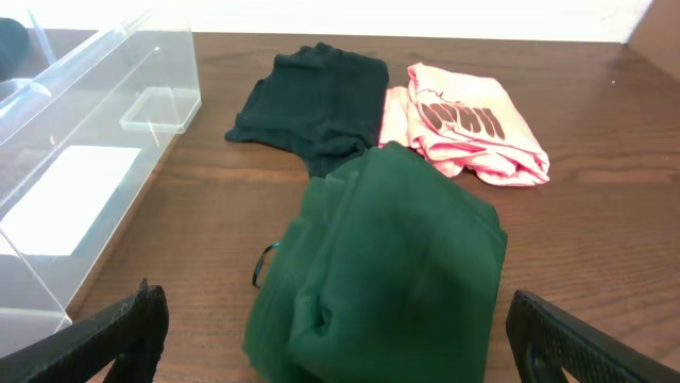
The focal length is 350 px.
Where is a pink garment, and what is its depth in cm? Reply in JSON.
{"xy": [452, 117], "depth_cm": 32.3}
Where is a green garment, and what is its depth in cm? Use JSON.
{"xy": [372, 313], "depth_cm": 17.0}
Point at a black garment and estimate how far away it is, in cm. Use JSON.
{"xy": [310, 113], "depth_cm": 36.5}
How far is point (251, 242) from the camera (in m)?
0.272
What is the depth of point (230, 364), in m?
0.208
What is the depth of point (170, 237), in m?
0.272
